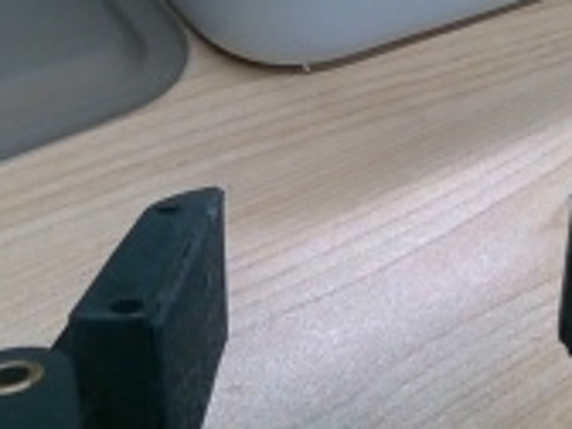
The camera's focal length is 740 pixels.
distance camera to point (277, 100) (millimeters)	187
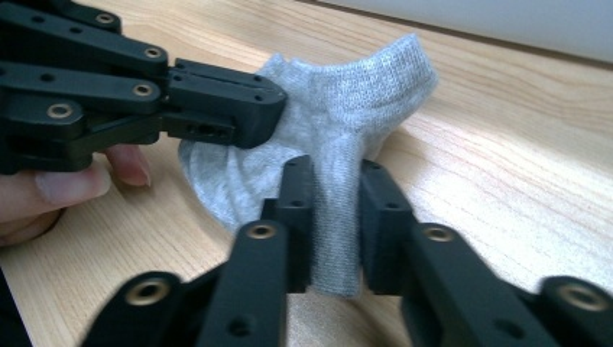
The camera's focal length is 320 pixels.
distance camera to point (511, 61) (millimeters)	129
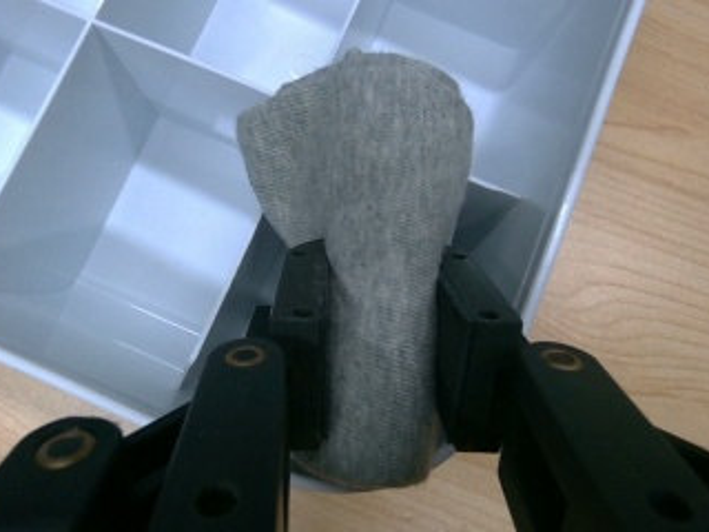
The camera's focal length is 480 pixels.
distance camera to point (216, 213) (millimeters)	171
